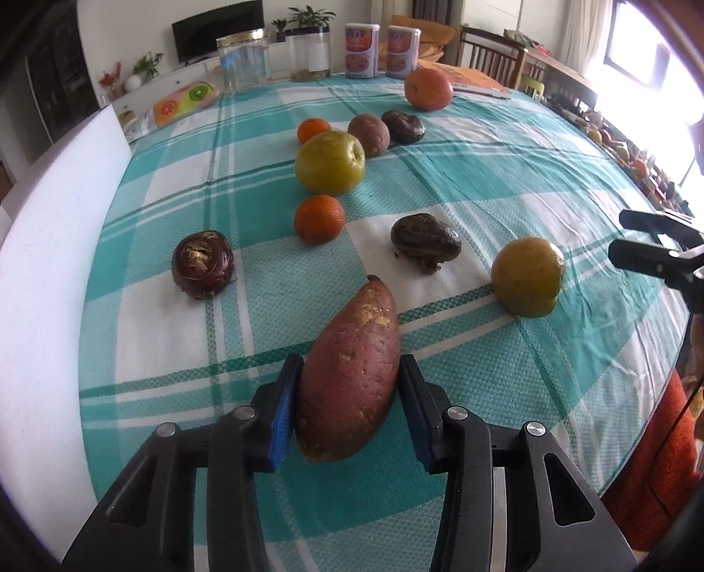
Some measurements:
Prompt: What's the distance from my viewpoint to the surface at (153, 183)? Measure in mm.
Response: 225 millimetres

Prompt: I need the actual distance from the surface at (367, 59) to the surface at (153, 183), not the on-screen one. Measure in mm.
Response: 420 millimetres

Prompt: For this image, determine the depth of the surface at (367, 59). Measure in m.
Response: 0.364 metres

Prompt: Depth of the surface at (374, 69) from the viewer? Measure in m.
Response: 0.391 metres

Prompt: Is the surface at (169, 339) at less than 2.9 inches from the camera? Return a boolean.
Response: False

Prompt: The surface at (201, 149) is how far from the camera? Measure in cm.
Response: 25.4 centimetres

